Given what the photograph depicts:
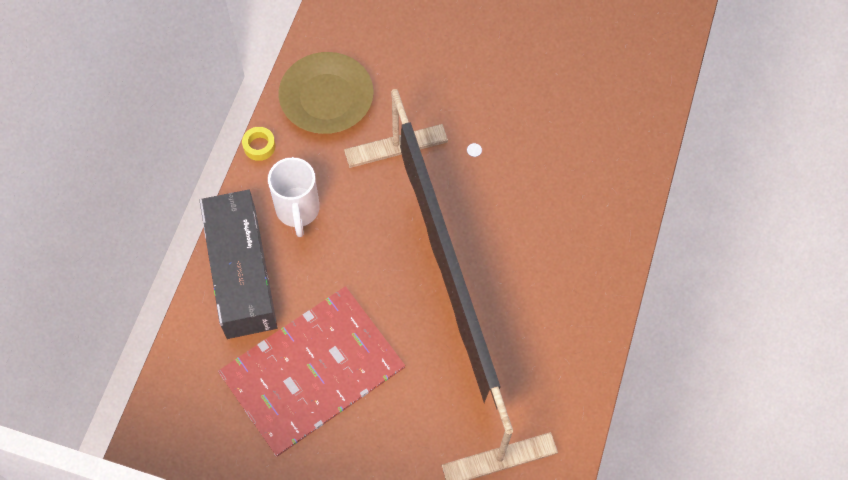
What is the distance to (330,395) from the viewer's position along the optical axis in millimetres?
1597

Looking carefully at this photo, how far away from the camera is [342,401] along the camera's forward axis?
1594mm

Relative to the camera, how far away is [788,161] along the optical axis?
8.593 ft

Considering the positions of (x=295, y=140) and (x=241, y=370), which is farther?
(x=295, y=140)

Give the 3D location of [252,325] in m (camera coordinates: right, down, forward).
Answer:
(-0.245, 0.122, 1.610)

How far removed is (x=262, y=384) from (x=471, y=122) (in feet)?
1.740

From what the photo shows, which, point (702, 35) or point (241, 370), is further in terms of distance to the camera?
point (702, 35)

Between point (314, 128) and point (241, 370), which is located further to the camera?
point (314, 128)

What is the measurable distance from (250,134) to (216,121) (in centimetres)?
86.4

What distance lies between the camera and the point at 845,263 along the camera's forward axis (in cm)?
251.7

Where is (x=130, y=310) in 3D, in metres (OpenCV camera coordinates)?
(-0.622, 0.150, 2.391)

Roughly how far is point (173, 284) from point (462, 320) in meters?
1.148

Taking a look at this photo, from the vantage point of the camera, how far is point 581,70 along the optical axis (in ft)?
6.003

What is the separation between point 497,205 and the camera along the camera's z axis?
1.730m

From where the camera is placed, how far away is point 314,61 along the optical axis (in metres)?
1.815

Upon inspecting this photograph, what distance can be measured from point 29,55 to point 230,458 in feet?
2.176

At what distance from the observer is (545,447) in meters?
1.568
